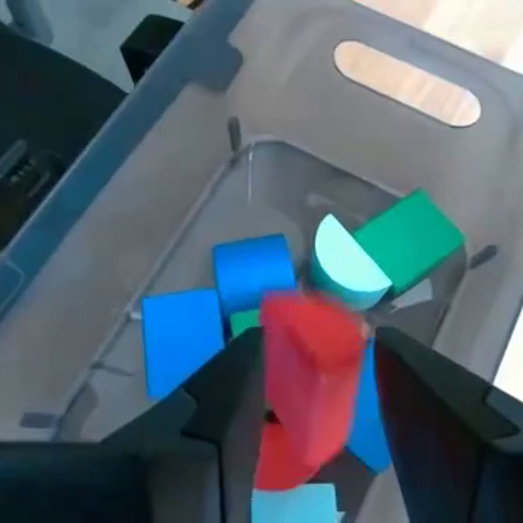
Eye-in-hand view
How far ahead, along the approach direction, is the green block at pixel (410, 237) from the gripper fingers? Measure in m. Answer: About 0.08 m.
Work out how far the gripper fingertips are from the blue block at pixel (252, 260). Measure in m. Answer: About 0.08 m.
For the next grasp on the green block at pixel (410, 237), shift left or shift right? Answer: Right.
